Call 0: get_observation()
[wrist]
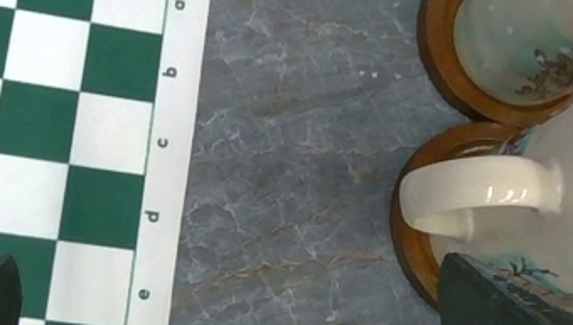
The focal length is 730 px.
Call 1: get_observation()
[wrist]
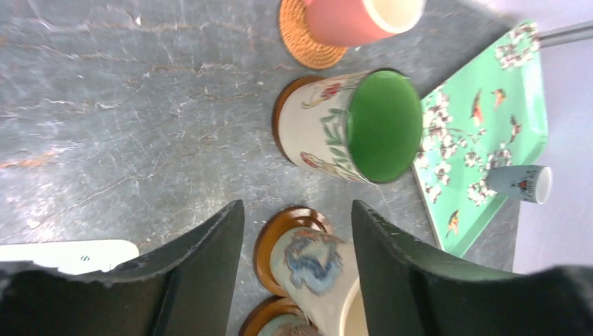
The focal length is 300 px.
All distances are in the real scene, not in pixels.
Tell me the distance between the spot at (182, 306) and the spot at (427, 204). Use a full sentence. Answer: The real-world distance between the spot at (182, 306) and the spot at (427, 204) is approximately 47.7 centimeters.
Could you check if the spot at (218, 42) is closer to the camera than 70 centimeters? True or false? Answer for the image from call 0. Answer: True
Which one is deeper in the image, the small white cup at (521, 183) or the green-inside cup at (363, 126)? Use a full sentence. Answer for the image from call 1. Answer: Of the green-inside cup at (363, 126) and the small white cup at (521, 183), the more distant from the viewpoint is the small white cup.
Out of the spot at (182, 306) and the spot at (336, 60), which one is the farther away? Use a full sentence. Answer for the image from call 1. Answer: Comparing the spot at (182, 306) with the spot at (336, 60), the object at greater depth is the spot at (336, 60).
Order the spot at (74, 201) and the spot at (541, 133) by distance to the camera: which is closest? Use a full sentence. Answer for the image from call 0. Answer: Between the spot at (74, 201) and the spot at (541, 133), the one that comes first in depth is the spot at (541, 133).
